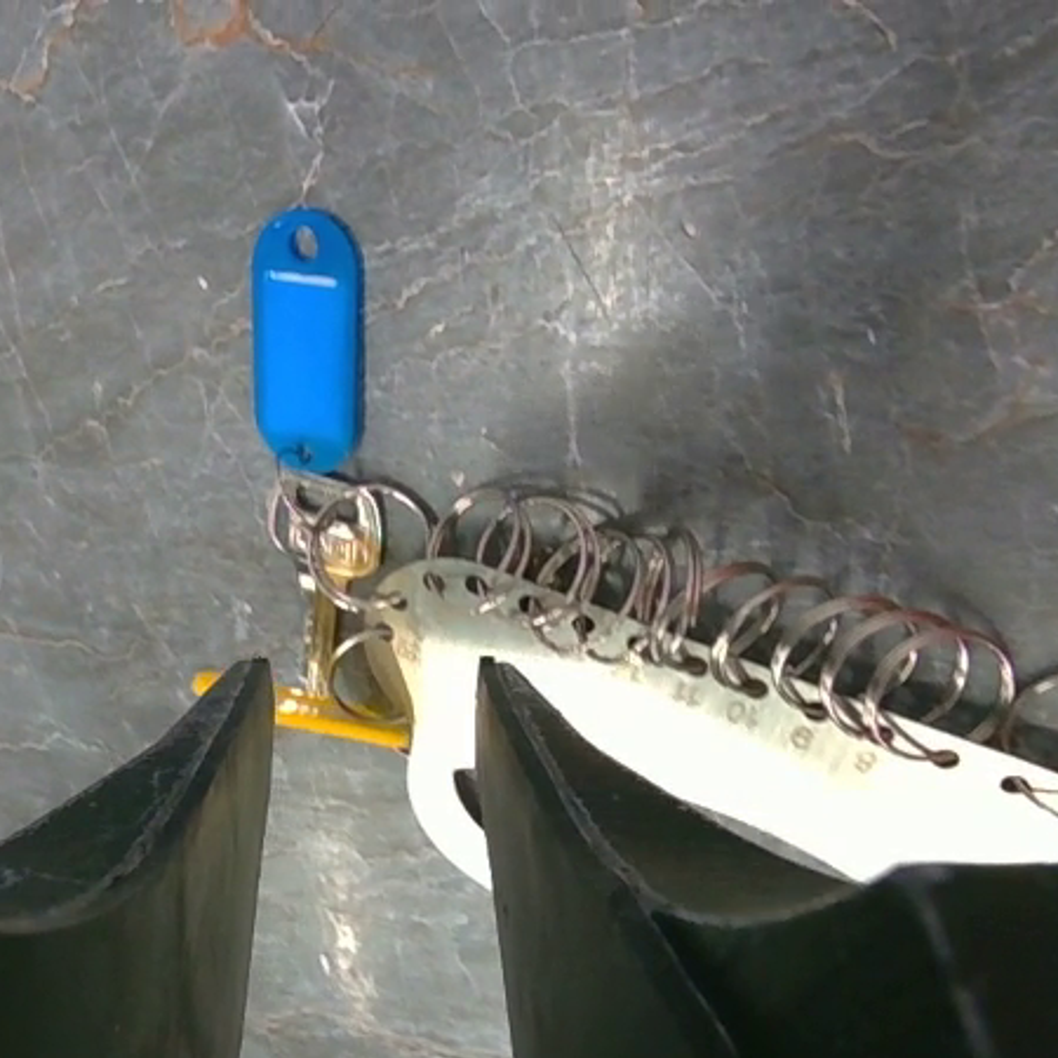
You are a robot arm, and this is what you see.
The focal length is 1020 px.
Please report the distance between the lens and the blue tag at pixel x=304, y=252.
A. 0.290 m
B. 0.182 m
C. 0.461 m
B
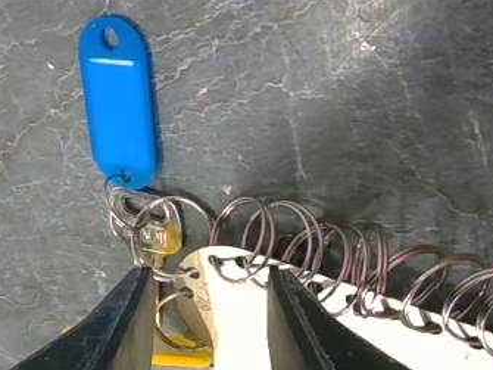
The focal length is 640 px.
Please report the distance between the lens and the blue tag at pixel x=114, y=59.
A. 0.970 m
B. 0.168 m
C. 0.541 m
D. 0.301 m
B
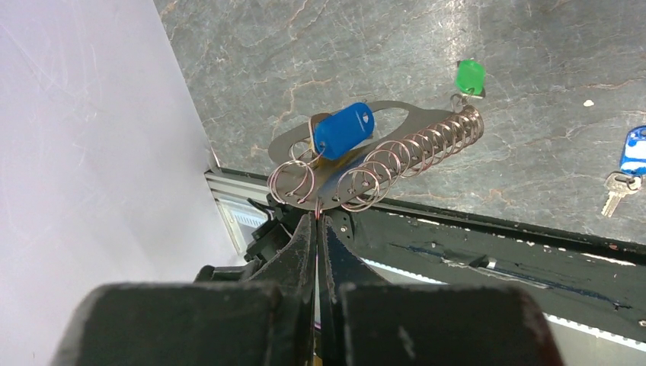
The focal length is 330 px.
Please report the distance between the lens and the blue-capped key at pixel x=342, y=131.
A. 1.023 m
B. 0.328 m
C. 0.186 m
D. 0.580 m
C
